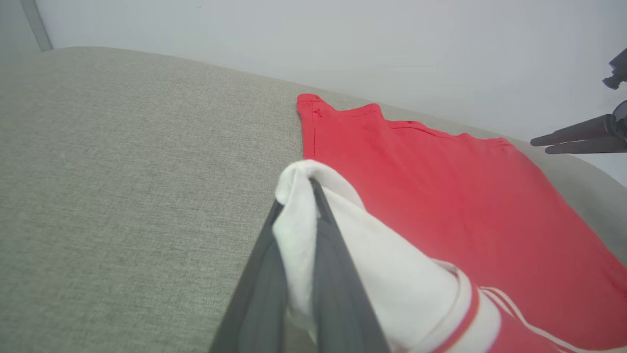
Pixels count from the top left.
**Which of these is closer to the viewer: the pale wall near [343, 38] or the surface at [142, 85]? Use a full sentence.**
From the camera's viewpoint, the closer of the pale wall near [343, 38] and the surface at [142, 85] is the surface at [142, 85].

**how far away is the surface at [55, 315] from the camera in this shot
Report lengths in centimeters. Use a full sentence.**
Looking through the camera, the surface at [55, 315] is about 11.0 cm away.

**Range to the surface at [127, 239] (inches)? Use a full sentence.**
The surface at [127, 239] sits 5.7 in from the camera.

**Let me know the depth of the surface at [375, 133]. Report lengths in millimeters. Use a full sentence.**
Along the camera's viewing axis, the surface at [375, 133] is 293 mm out.

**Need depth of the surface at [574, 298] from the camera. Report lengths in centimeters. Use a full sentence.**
Looking through the camera, the surface at [574, 298] is about 18.8 cm away.

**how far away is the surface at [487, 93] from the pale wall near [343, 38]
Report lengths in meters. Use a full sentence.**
The distance of the pale wall near [343, 38] from the surface at [487, 93] is about 0.380 m.

